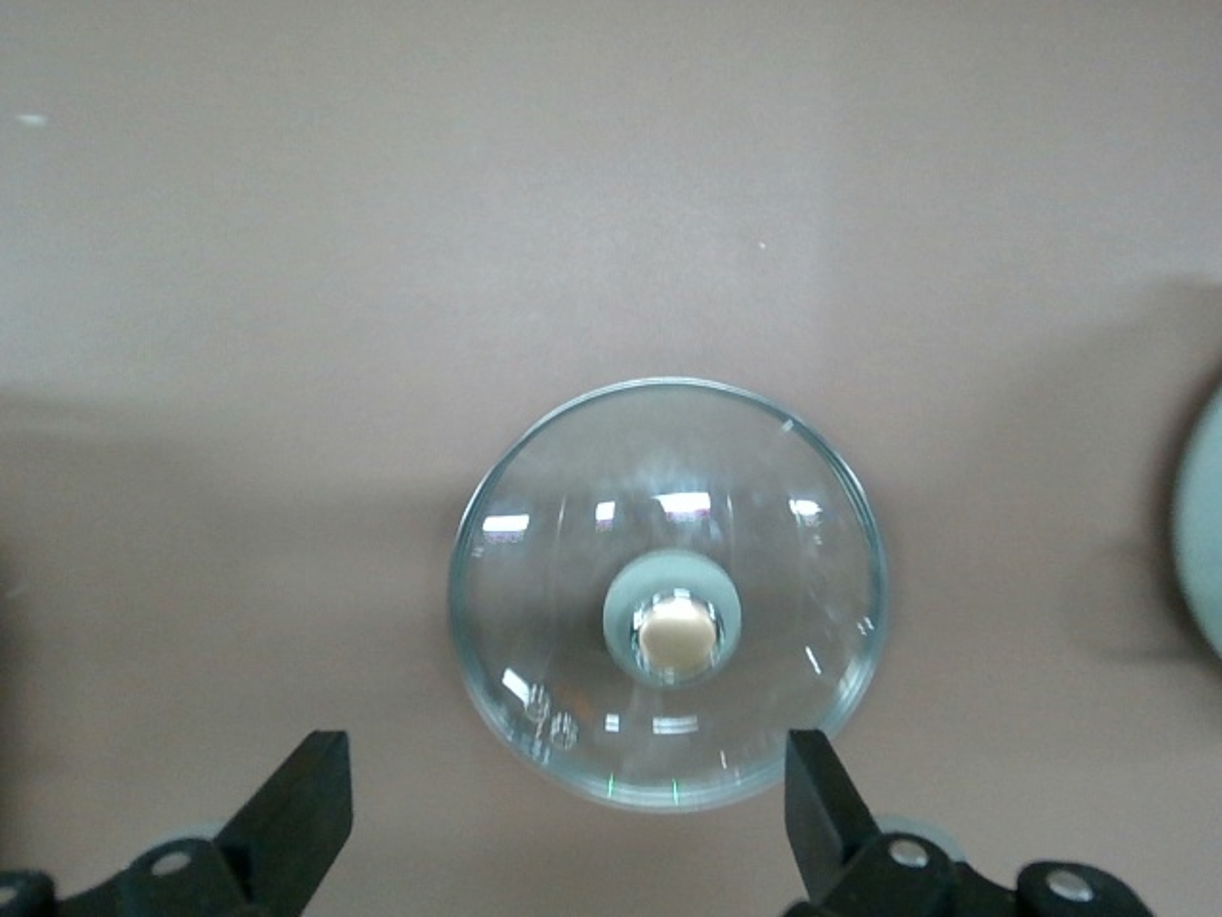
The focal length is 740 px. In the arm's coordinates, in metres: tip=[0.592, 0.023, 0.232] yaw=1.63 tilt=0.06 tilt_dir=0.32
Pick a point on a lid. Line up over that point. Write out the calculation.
Lid: pixel (554, 574)
Spot straight below the gripper: (591, 517)
Error right in the picture: about -0.021 m
Error up in the picture: about -0.031 m
Picture right, in the arm's axes = (cos(yaw), sin(yaw)) = (cos(1.63), sin(1.63)) = (-0.059, 0.998)
Picture up, in the arm's axes = (-sin(yaw), cos(yaw)) = (-0.998, -0.059)
Move = error right * picture right + error up * picture up = -0.021 * (-0.059, 0.998) + (-0.031) * (-0.998, -0.059) = (0.032, -0.019) m
New position = tip + move = (0.592, 0.023) + (0.032, -0.019) = (0.624, 0.004) m
Length of the move = sqrt(0.032^2 + (-0.019)^2) = 0.037 m
Already lined up (within 0.02 m)? 0.037 >= 0.02, so no
